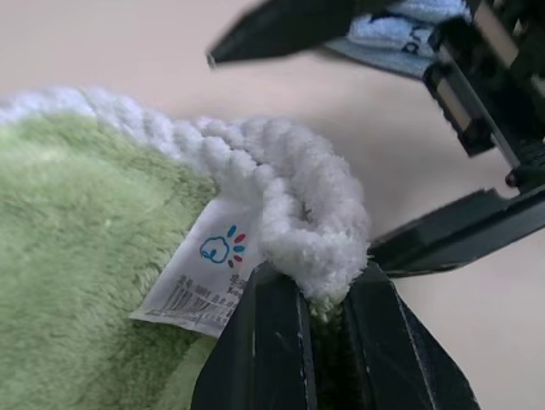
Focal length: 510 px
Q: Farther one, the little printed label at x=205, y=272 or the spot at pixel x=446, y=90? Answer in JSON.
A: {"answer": "spot at pixel x=446, y=90"}
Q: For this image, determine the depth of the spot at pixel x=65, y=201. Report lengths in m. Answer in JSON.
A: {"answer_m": 0.121}
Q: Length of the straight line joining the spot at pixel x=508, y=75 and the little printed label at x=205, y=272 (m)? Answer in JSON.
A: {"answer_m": 0.102}
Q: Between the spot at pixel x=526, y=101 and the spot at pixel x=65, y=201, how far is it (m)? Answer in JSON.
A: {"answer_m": 0.125}
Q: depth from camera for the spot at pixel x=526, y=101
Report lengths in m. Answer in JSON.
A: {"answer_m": 0.142}
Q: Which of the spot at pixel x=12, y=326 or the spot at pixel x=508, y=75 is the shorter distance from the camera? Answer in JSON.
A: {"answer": "spot at pixel x=12, y=326"}
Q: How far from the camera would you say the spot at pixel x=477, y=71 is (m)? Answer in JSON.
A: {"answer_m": 0.156}
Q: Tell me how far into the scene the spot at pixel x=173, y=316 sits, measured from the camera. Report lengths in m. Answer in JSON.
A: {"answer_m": 0.106}
